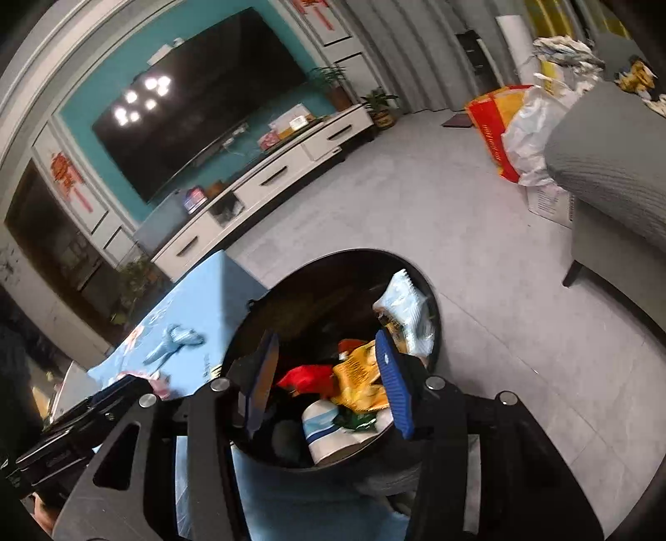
(1) Does the pale blue-white packet @ (406, 306) fall at a range of less than 30 cm from the camera?
Solution: yes
(2) Does the red foil wrapper @ (306, 377) fall at a range of less than 50 cm from the camera?
Solution: yes
(3) Does the crumpled yellow snack bag @ (358, 375) fall at a range of less than 70 cm from the camera?
Solution: yes
(4) Does pixel (189, 356) fall at a range of less than 20 cm from the camera?
Solution: no
(5) Does pixel (405, 221) fall at a range of less than 50 cm from the camera?
Solution: no
(6) Does pixel (536, 192) fall at a range of less than 30 cm from the camera?
Solution: no
(7) Please compare pixel (289, 349) and pixel (446, 172) and say which is nearer to the camera.
Solution: pixel (289, 349)
